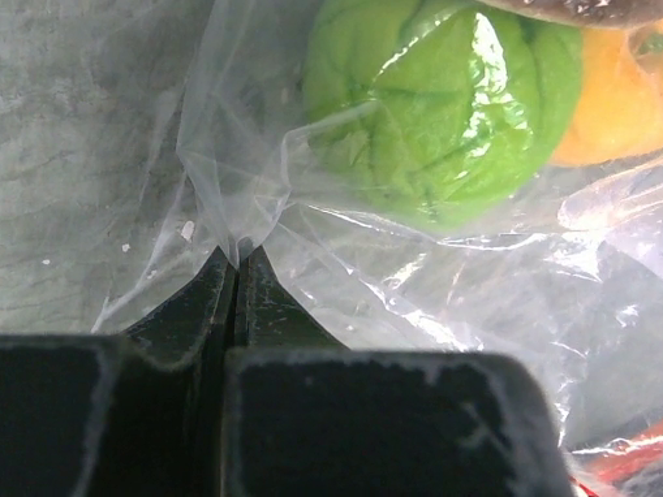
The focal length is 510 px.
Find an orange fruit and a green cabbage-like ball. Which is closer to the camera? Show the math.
Orange fruit: at (628, 112), depth ≈ 13.9 cm
Green cabbage-like ball: at (446, 93), depth ≈ 11.0 cm
Comparison: 11.0 < 13.9
Answer: green cabbage-like ball
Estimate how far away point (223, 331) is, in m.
0.085
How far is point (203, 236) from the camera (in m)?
0.168
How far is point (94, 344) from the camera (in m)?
0.036
